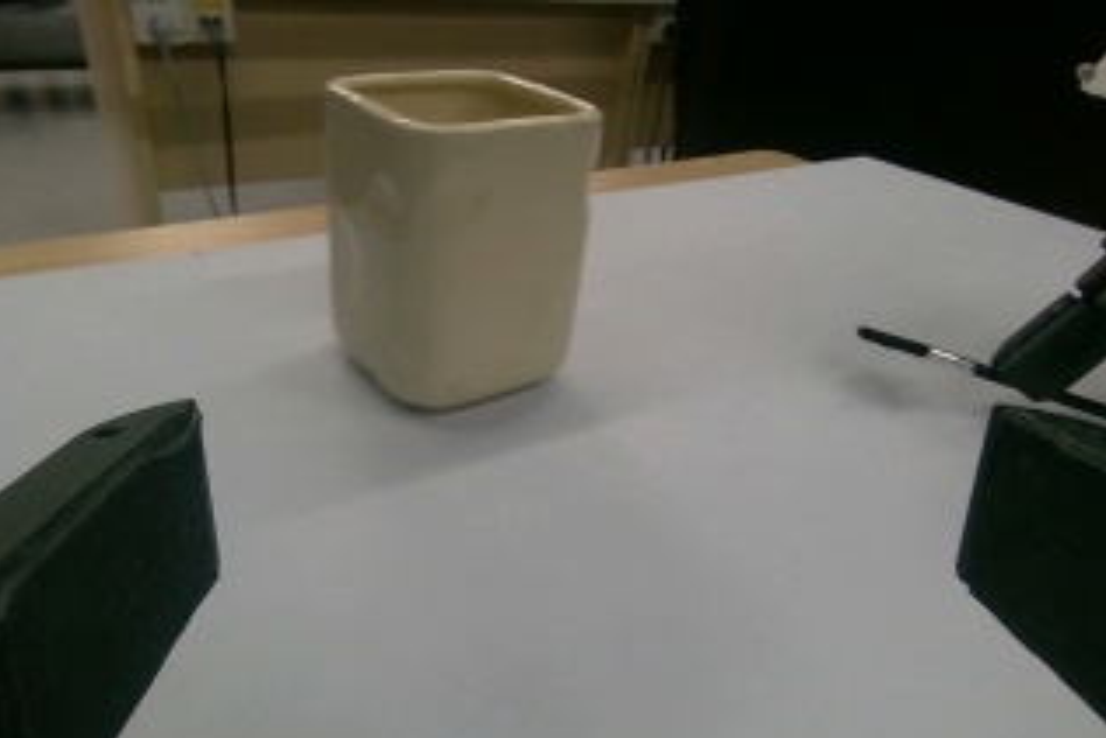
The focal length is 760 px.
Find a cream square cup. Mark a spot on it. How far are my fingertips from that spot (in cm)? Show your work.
Where the fingertips would meet: pixel (576, 462), depth ≈ 11.2 cm
Cream square cup: pixel (463, 148), depth ≈ 23.2 cm
Forward = object depth - fingertip depth = 23.2 - 11.2 = 12.0 cm
Right of the fingertips ≈ -2.3 cm
Down from the fingertips ≈ -8.9 cm
Straight-line distance = √(forward² + right² + down²) = √(12.0² + (-2.3)² + (-8.9)²) = 15.1 cm
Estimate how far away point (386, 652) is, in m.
0.199
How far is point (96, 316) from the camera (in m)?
0.337
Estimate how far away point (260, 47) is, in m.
1.444
